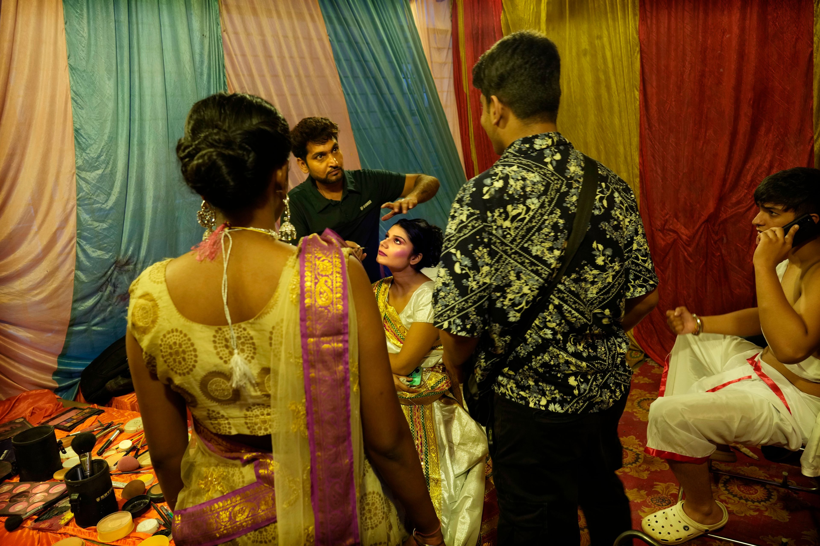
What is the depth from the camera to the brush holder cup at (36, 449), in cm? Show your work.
Edges: (33, 426), (45, 480)
True size across the line of sight ≈ 26.4 cm
Apparent size = √((45 - 33)² + (480 - 426)²) = 55 px
Focal length ≈ 550 px
Distance from the camera = focal length × true size / apparent size = 550 × 26.4 / 55 = 264.0 cm
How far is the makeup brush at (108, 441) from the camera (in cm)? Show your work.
Edges: (122, 425), (97, 455)
True size across the line of sight ≈ 20.9 cm
Apparent size = √((122 - 97)² + (455 - 425)²) = 39 px
Distance from the camera = focal length × true size / apparent size = 550 × 20.9 / 39 = 294.7 cm
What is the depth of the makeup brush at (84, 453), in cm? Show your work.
Edges: (86, 431), (84, 477)
True size across the line of sight ≈ 17.8 cm
Apparent size = √((86 - 84)² + (477 - 431)²) = 46 px
Distance from the camera = focal length × true size / apparent size = 550 × 17.8 / 46 = 212.8 cm
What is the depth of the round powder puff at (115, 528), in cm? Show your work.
Edges: (97, 532), (132, 520)
True size across the line of sight ≈ 14.7 cm
Apparent size = √((132 - 97)² + (532 - 520)²) = 37 px
Distance from the camera = focal length × true size / apparent size = 550 × 14.7 / 37 = 218.5 cm
